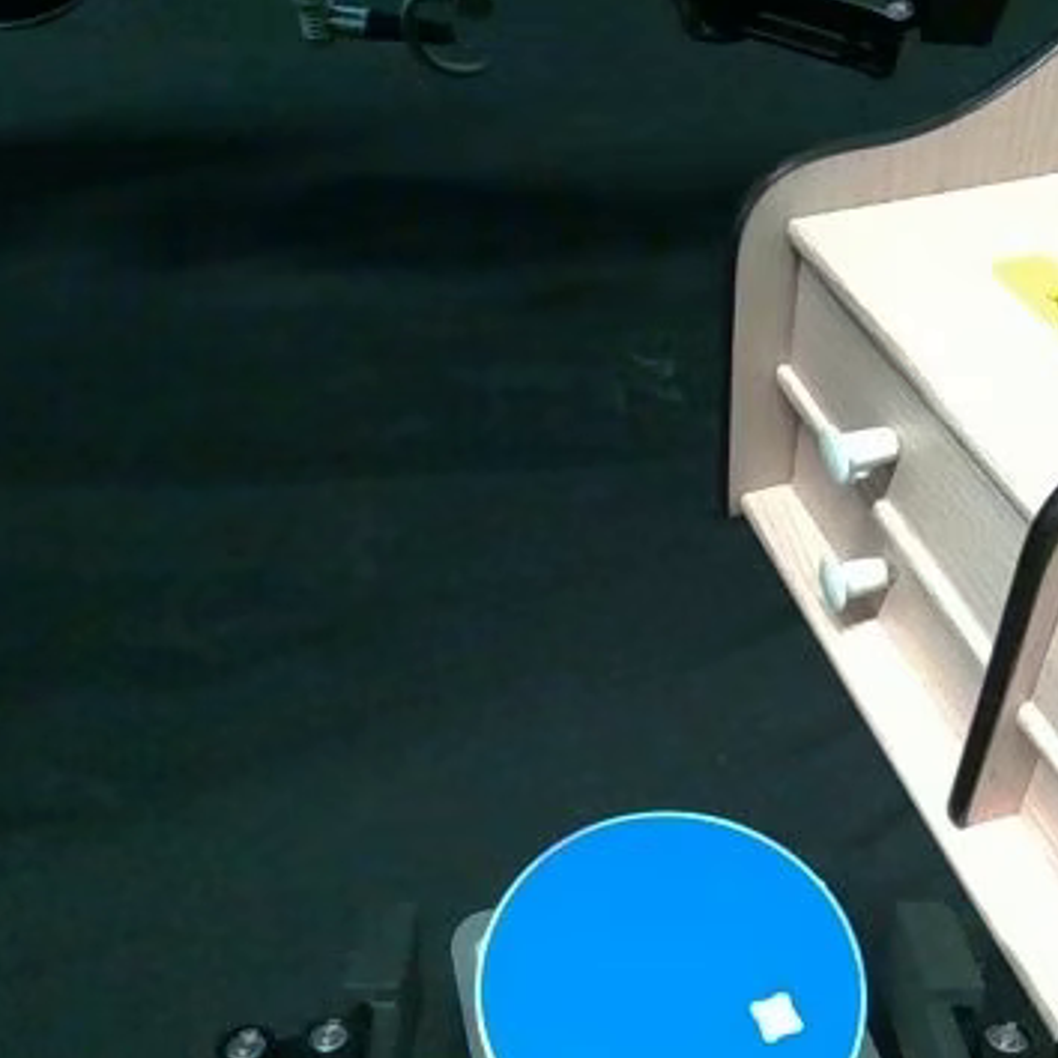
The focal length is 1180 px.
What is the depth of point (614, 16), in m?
0.574
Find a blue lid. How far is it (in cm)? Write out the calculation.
Pixel: (673, 993)
Opposite edges: (476, 993), (865, 993)
Span in the image = 865 - 476 = 389 px
Real span ≈ 5.4 cm
Depth = focal length * real span / span in the image = 1180 * 5.4 / 389 = 16.4 cm
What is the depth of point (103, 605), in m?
0.293
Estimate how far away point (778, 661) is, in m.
0.272
